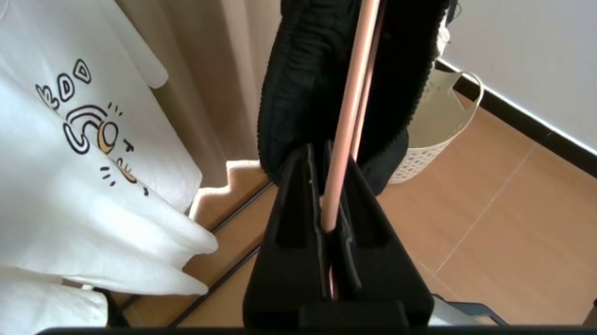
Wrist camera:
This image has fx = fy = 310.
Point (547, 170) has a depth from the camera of 1.3 metres.
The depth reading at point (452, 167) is 1.3 metres.
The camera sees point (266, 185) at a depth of 1.2 metres.
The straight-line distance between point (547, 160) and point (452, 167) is 0.4 metres.
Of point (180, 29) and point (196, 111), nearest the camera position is point (180, 29).
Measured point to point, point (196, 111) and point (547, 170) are 1.4 metres apart.
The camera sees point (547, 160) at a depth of 1.3 metres.
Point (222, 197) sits 1.2 metres from the camera.
